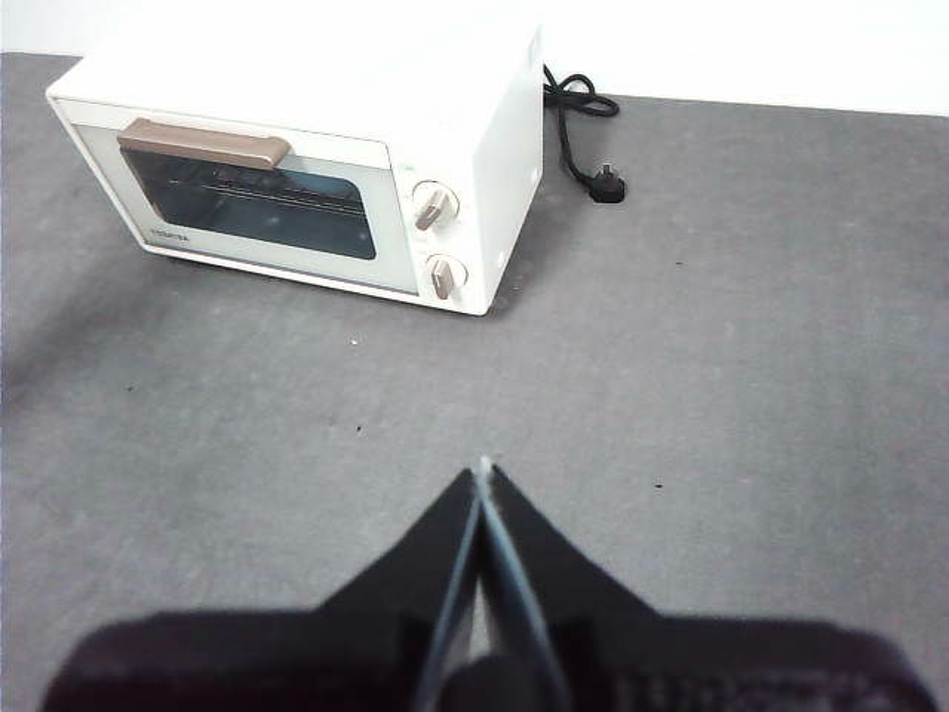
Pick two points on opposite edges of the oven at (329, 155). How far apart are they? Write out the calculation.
Physical size ≈ 40.8 cm
Endpoints: (81, 151), (542, 159)
Apparent size = √((542 − 81)² + (159 − 151)²) = 461 px
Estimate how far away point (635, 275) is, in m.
0.650
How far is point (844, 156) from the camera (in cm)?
74.0
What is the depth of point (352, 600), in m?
0.081
